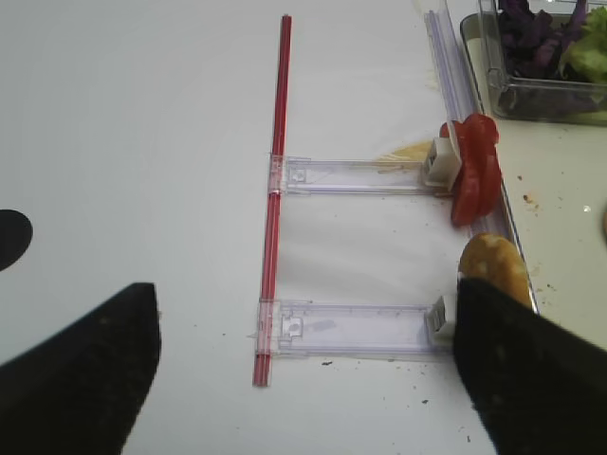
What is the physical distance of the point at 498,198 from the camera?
1.228 ft

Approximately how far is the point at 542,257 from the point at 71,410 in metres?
0.36

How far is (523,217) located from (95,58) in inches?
17.03

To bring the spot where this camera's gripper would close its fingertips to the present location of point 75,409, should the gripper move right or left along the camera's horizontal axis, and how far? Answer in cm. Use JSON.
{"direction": "left", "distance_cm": 4.0}

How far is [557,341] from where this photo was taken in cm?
8.5

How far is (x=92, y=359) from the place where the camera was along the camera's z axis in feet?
0.28

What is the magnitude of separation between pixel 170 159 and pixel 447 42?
0.32 metres

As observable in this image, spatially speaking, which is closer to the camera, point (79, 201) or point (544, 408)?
point (544, 408)

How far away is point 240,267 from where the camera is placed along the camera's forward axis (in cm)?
35.3

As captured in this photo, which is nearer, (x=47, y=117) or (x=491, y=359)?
(x=491, y=359)

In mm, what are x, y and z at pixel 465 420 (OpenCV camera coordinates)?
(102, 137, 299)

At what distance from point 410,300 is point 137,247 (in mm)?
211

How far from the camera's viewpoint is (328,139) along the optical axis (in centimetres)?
42.5

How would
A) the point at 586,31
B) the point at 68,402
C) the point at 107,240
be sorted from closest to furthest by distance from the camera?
the point at 68,402 → the point at 107,240 → the point at 586,31

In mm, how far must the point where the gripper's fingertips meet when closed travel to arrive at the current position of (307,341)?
213

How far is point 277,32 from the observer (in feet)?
1.64

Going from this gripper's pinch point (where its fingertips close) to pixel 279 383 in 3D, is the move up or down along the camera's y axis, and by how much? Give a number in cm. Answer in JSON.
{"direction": "down", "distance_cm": 8.9}

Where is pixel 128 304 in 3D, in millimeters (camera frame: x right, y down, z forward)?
(-39, 22, 103)

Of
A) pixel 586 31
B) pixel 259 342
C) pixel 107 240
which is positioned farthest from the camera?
pixel 586 31

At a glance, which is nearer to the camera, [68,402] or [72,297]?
[68,402]

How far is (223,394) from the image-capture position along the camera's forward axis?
30.4cm

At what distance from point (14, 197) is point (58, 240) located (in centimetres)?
6.2

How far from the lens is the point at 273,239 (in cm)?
36.7

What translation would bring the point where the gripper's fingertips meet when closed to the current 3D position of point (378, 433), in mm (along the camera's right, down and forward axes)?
(46, 115, 172)

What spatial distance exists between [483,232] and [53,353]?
13.40 inches

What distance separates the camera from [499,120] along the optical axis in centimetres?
43.3

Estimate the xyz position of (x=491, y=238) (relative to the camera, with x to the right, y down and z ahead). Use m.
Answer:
(0.116, 0.020, 0.289)
